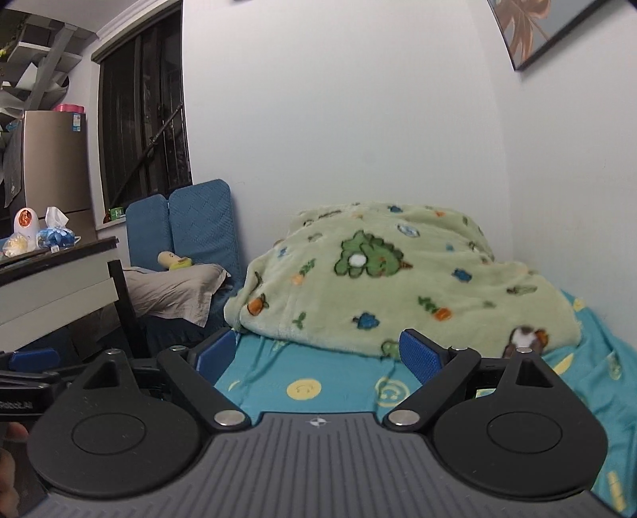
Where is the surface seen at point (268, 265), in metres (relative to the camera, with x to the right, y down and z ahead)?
(-0.161, 0.015, 0.911)

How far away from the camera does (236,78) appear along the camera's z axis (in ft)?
3.83

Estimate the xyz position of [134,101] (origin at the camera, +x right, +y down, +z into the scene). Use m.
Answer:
(-1.185, -1.019, 1.418)

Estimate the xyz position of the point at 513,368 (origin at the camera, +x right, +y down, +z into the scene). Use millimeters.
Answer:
(58, 32, 71)

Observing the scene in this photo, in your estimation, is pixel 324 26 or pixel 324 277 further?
pixel 324 26

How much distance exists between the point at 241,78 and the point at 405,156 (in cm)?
83.3

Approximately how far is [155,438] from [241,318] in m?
0.72

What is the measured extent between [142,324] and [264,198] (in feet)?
2.44

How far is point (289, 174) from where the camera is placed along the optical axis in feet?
4.01

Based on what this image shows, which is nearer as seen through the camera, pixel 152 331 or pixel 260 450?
pixel 260 450

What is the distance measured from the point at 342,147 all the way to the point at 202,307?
816mm

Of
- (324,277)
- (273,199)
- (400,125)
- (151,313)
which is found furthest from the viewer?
(273,199)

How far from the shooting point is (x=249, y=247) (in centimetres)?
134.0

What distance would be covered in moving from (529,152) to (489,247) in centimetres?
39.8

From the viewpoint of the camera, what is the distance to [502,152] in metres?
1.00

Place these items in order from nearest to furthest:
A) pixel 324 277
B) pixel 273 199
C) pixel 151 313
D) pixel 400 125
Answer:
1. pixel 324 277
2. pixel 151 313
3. pixel 400 125
4. pixel 273 199

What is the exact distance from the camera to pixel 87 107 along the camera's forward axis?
4.566ft

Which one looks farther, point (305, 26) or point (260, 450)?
point (305, 26)

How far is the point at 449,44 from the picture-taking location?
931mm

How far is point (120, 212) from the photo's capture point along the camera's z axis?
1.52m

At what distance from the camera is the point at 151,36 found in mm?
1293

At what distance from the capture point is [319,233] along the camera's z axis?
2.910ft

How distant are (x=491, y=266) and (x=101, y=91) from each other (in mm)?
2514
